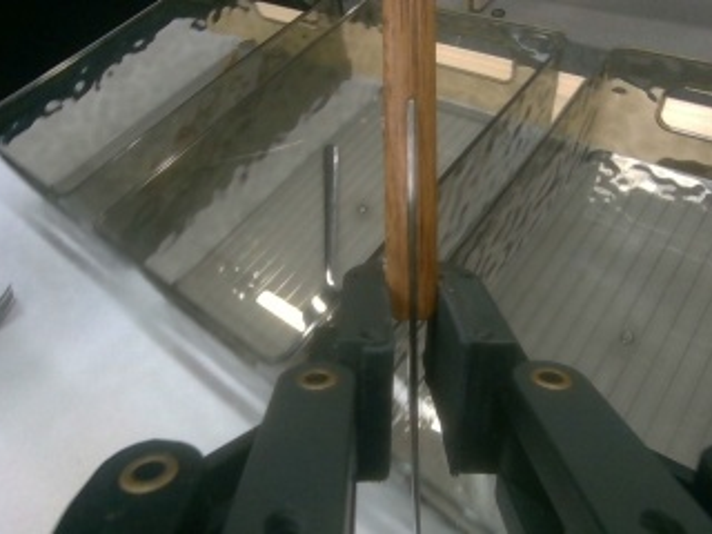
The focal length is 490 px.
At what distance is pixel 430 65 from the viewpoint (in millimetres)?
81

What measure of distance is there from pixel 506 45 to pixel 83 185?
284 mm

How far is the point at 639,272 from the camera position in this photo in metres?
0.27

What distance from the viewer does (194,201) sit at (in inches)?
12.40

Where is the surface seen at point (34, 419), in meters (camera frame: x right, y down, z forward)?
(-0.194, 0.092, 0.293)

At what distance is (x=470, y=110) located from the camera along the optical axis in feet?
1.24

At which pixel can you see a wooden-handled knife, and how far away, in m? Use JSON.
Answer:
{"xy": [410, 143], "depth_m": 0.082}

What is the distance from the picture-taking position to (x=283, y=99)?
1.106ft

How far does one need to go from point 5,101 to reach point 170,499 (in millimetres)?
430

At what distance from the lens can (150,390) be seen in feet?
0.95

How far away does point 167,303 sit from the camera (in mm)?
326

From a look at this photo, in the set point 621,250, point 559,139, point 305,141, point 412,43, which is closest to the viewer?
point 412,43

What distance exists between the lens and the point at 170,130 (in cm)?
32.3

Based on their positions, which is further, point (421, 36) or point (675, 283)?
point (675, 283)

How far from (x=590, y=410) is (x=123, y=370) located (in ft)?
0.98

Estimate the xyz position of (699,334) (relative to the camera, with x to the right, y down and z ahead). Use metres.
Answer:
(0.178, 0.035, 0.245)

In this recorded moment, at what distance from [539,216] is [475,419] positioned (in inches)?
9.58

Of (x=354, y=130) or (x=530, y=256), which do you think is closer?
(x=530, y=256)
